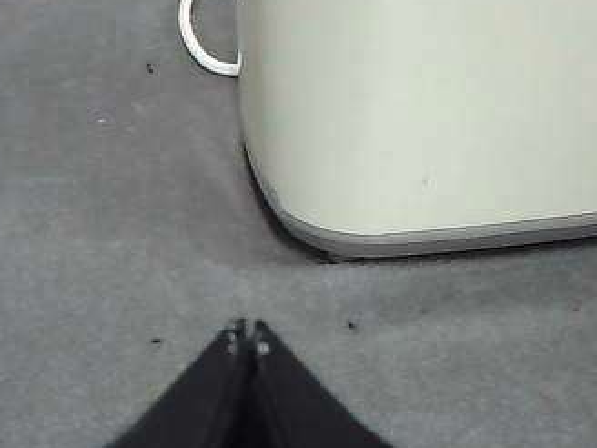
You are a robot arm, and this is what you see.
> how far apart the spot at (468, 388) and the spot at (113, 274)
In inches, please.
5.8 inches
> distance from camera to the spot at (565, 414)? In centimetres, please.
27.9 centimetres
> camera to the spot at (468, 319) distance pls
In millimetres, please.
314 millimetres
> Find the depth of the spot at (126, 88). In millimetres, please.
480 millimetres
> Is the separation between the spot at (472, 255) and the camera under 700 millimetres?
Yes
